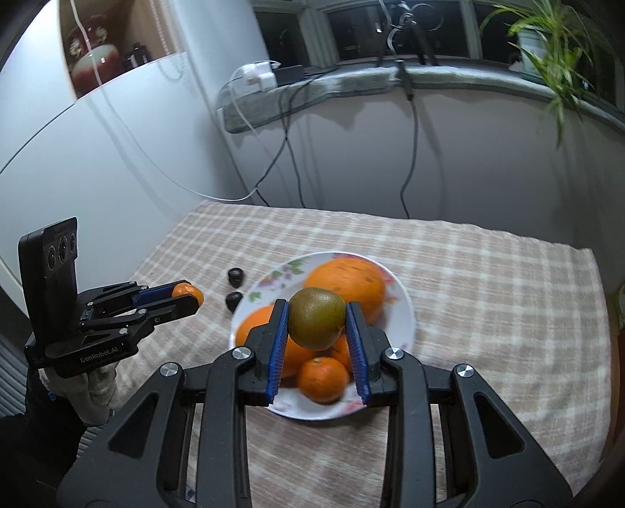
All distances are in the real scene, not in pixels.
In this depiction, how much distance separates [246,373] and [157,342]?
0.990ft

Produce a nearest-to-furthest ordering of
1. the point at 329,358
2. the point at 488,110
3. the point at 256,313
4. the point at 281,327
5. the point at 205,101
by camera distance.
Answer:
the point at 281,327
the point at 329,358
the point at 256,313
the point at 488,110
the point at 205,101

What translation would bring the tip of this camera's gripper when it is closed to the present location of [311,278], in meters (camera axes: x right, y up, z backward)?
(-0.004, 0.009, -0.083)

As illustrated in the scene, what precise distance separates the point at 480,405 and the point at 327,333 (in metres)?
0.078

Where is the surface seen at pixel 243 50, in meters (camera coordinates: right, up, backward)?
(-0.219, 0.607, -0.536)

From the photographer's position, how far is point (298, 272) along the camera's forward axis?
27.4 centimetres

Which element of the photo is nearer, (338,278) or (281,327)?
(281,327)

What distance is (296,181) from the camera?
58.9cm

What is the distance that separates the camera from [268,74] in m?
0.410

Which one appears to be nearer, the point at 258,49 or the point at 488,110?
the point at 488,110

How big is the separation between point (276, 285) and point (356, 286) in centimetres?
11.2

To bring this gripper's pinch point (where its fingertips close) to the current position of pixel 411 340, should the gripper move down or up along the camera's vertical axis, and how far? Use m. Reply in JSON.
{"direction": "down", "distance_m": 0.041}

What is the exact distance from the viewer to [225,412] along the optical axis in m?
0.051

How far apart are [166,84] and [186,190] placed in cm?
28.1

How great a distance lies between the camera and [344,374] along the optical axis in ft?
0.540

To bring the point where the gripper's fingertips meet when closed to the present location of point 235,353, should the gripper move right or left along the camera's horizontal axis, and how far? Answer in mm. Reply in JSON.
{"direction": "left", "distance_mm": 29}

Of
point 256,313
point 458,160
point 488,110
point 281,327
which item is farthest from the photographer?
point 458,160

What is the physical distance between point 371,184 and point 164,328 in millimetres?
470

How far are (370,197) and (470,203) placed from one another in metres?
0.221

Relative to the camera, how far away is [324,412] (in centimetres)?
15.4

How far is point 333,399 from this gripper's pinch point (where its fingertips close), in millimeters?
95

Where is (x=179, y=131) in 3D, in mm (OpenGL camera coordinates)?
(-328, 280, -467)

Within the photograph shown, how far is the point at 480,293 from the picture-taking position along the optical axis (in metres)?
0.215

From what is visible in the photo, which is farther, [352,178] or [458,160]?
[352,178]

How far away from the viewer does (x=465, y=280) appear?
0.763 ft

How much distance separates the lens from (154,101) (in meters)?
0.384

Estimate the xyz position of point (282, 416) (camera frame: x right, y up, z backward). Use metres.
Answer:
(-0.029, -0.155, -0.179)
